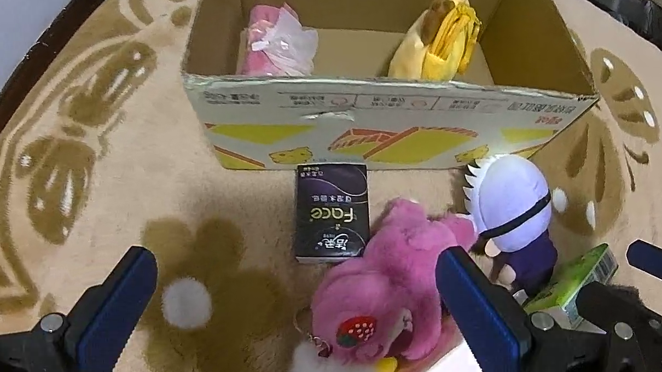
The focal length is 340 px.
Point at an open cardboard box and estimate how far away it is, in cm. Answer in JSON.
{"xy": [389, 119], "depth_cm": 17.4}
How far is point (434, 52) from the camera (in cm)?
21.4
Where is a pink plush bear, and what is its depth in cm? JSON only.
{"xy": [384, 289], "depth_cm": 15.7}
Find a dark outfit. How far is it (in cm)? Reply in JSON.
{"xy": [533, 263], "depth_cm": 18.5}
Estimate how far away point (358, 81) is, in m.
0.142
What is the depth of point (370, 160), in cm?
22.7
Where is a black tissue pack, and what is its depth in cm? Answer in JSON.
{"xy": [332, 215], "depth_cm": 21.1}
